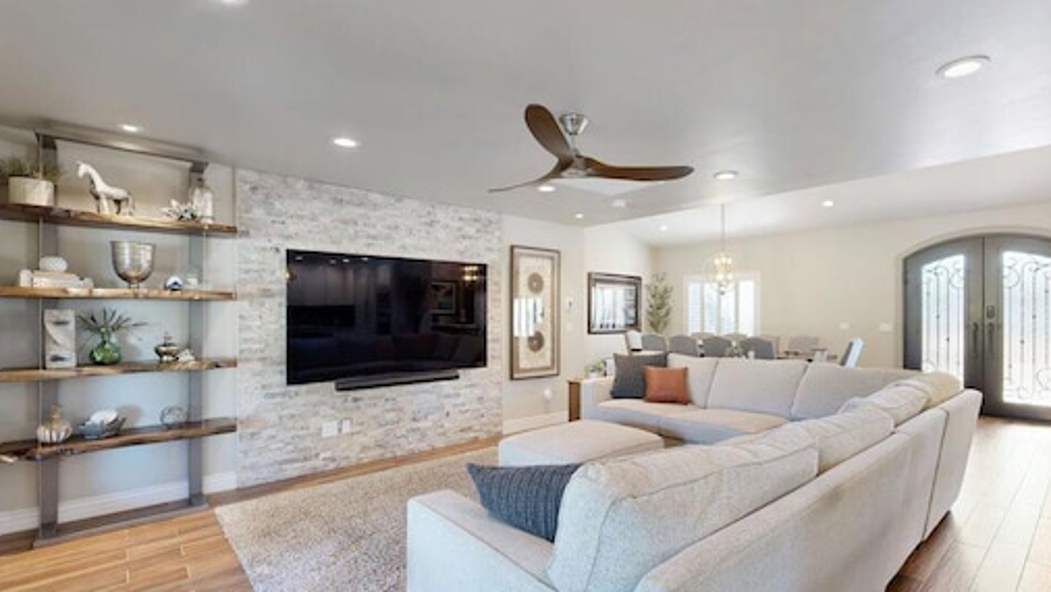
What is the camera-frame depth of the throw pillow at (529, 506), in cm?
150.1
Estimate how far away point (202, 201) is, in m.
3.44
